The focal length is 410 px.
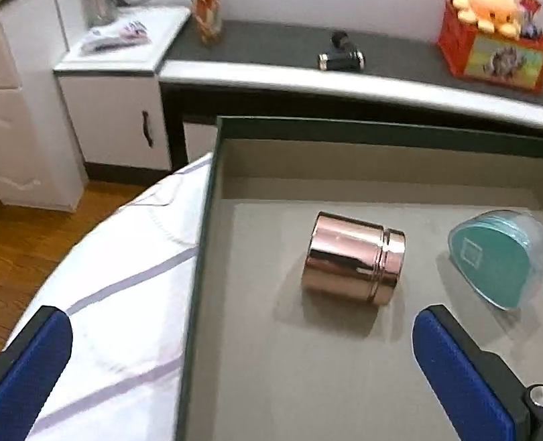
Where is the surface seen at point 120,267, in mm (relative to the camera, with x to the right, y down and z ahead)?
(-99, 32, 259)

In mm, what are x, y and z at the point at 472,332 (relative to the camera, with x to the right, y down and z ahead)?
(129, 73, 237)

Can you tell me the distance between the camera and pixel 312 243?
225mm

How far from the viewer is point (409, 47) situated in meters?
1.14

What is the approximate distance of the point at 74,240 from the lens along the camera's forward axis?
1.13 meters

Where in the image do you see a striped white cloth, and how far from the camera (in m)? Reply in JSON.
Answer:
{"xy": [115, 339], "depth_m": 0.226}

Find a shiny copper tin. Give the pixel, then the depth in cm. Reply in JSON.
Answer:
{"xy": [353, 260], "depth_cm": 22.1}

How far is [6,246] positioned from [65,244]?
0.685 ft

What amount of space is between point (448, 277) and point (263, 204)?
5.56 inches

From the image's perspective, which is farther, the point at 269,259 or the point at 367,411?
the point at 269,259

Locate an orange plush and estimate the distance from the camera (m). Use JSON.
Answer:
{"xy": [490, 6], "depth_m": 0.887}

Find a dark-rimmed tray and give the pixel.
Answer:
[202, 286]

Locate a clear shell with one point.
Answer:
(497, 259)

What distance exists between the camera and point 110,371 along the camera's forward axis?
0.21m

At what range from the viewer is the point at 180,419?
15.3 cm

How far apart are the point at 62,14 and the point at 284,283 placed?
1.06m

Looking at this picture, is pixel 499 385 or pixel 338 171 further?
pixel 338 171

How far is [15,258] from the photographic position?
3.509 ft

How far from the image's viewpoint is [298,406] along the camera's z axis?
0.682ft

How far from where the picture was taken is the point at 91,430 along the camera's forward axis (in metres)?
0.19

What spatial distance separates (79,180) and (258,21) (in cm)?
76.1

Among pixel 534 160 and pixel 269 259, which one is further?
pixel 534 160
